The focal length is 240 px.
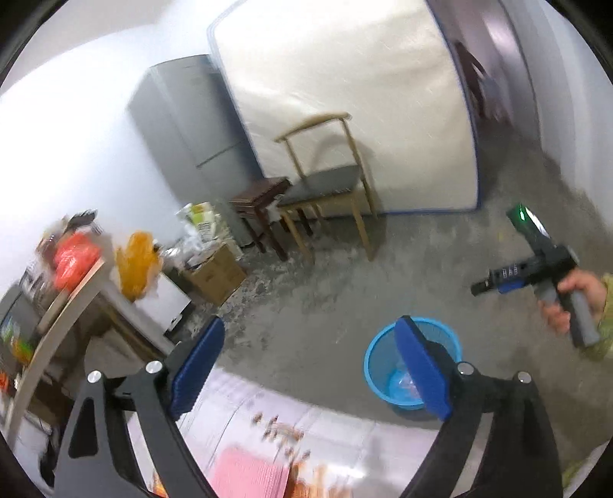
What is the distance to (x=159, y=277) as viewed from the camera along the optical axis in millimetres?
1289

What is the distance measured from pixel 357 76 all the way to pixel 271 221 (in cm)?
93.6

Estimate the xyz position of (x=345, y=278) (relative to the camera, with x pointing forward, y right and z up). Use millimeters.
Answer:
(1093, 181, -93)

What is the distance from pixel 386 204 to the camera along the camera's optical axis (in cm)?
130.9

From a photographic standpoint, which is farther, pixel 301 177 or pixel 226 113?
pixel 226 113

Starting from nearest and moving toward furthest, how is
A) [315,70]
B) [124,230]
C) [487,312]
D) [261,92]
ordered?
1. [487,312]
2. [315,70]
3. [261,92]
4. [124,230]

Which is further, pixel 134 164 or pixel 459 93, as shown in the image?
pixel 134 164

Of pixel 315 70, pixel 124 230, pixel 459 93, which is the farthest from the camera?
pixel 124 230

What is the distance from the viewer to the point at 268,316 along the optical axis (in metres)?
1.084

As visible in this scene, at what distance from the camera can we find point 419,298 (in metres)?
0.826

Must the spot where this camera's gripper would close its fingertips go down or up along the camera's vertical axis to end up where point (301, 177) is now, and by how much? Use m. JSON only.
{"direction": "up", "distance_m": 0.474}

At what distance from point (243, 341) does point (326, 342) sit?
409 millimetres

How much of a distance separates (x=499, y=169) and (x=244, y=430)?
204.9 cm

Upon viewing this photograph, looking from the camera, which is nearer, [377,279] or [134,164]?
[377,279]

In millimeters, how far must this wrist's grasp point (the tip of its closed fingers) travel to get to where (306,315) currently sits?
896

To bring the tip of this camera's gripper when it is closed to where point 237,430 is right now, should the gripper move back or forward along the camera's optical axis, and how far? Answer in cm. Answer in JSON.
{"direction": "forward", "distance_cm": 11.9}

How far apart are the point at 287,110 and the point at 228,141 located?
507 mm

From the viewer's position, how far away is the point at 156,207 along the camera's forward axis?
1605 millimetres

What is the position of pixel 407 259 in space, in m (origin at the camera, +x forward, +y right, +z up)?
(1.009, 0.464, -0.006)

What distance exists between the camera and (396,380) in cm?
58.7

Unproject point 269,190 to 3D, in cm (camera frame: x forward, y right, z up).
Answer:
(122.8, -19.7, 36.5)

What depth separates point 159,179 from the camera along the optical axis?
1603mm

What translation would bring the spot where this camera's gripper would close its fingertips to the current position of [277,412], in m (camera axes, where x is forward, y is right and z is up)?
(0.135, -0.038, -0.172)

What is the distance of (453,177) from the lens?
1.013 meters

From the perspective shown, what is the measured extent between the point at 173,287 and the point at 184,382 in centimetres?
147.1

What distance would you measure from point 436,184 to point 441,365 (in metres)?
1.274

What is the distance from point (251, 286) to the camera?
1.343 meters
